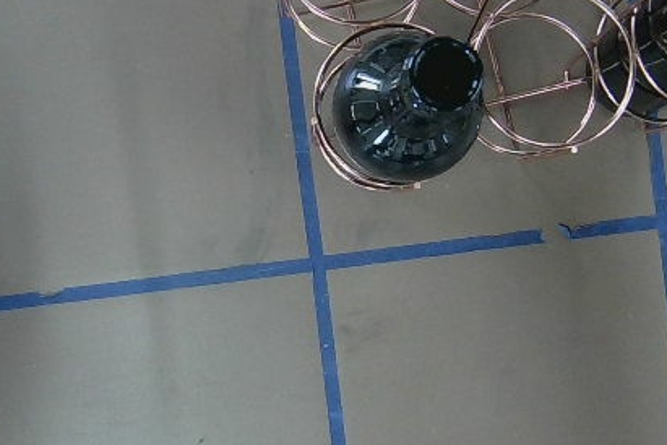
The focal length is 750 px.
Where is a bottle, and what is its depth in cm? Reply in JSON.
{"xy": [380, 111], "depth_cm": 33.1}
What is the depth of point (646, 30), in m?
0.40
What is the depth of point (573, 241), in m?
0.51
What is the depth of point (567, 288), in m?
0.51
